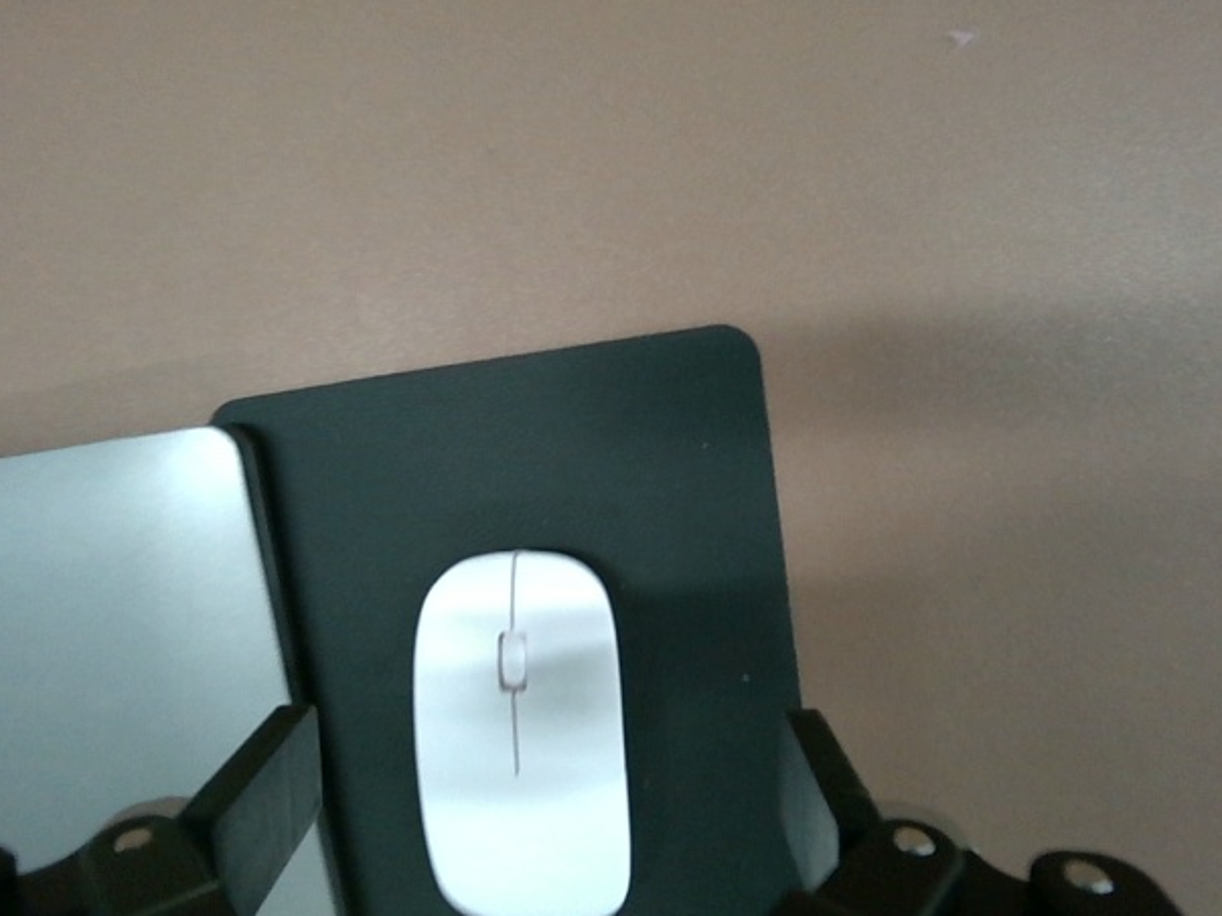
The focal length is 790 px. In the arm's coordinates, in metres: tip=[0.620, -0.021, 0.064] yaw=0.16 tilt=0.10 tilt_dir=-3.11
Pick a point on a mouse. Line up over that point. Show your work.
Mouse: at (521, 734)
Going straight down, the gripper lands at: (579, 667)
Offset right in the image ≈ -0.016 m
Offset up in the image ≈ -0.019 m
Image right, in the arm's axes = (cos(yaw), sin(yaw)) = (cos(0.16), sin(0.16)) = (0.987, 0.159)
Image up, in the arm's axes = (-sin(yaw), cos(yaw)) = (-0.159, 0.987)
Move = offset right * image right + offset up * image up = -0.016 * (0.987, 0.159) + (-0.019) * (-0.159, 0.987) = (-0.013, -0.021) m
New position = tip + move = (0.620, -0.021) + (-0.013, -0.021) = (0.607, -0.042) m
Length of the move = sqrt((-0.013)^2 + (-0.021)^2) = 0.025 m
Lined up already (within 0.02 m)? 0.025 >= 0.02, so no
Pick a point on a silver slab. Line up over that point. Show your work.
Silver slab: at (86, 608)
Going straight down, the gripper lands at: (579, 667)
Offset right in the image ≈ -0.148 m
Offset up in the image ≈ 0.014 m
Image right, in the arm's axes = (cos(yaw), sin(yaw)) = (cos(0.16), sin(0.16)) = (0.987, 0.159)
Image up, in the arm's axes = (-sin(yaw), cos(yaw)) = (-0.159, 0.987)
Move = offset right * image right + offset up * image up = -0.148 * (0.987, 0.159) + 0.014 * (-0.159, 0.987) = (-0.148, -0.010) m
New position = tip + move = (0.620, -0.021) + (-0.148, -0.010) = (0.472, -0.031) m
Length of the move = sqrt((-0.148)^2 + (-0.010)^2) = 0.148 m
Lined up already (within 0.02 m)? 0.148 >= 0.02, so no
